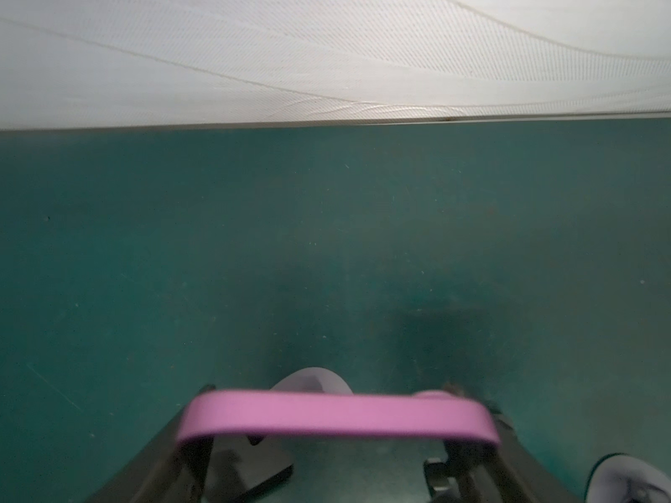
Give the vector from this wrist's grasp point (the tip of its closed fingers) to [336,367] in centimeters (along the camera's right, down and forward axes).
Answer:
(0.3, 3.6, 12.8)

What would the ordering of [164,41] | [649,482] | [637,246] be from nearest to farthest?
[164,41]
[649,482]
[637,246]

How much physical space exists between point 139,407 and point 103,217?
14.3 centimetres

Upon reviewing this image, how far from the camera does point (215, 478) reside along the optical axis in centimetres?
19.6

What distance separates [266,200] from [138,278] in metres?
0.116

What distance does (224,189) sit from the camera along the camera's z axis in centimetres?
24.4

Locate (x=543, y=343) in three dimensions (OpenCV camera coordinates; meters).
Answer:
(0.175, 0.072, 0.243)

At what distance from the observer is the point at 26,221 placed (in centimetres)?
22.3

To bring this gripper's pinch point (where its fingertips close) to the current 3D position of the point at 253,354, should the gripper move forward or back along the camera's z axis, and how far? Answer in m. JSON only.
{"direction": "forward", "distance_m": 0.124}

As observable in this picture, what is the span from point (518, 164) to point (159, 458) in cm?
32.8

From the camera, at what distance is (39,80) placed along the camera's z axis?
0.203 metres

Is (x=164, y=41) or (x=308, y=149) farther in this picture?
(x=308, y=149)

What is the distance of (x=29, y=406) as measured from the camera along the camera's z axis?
7.83 inches

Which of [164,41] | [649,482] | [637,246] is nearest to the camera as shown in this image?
[164,41]

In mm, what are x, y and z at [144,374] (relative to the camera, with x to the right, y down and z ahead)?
(-142, 85, 210)

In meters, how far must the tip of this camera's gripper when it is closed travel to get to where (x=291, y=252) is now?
0.155

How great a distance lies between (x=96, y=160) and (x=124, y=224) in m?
0.063

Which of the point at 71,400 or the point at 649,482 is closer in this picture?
the point at 71,400

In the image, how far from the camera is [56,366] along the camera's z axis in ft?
0.674

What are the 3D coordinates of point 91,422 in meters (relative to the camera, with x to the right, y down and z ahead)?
(-0.173, 0.113, 0.201)

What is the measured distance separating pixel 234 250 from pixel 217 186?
0.185 feet

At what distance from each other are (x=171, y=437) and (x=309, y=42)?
0.223 metres

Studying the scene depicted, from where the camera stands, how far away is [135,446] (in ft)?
0.657

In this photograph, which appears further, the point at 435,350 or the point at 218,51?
the point at 435,350

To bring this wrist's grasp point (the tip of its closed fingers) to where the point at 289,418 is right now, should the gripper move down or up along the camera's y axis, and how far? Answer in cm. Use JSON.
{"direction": "up", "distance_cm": 1.8}

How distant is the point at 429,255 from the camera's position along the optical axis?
0.249m

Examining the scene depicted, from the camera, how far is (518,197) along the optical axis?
0.269 meters
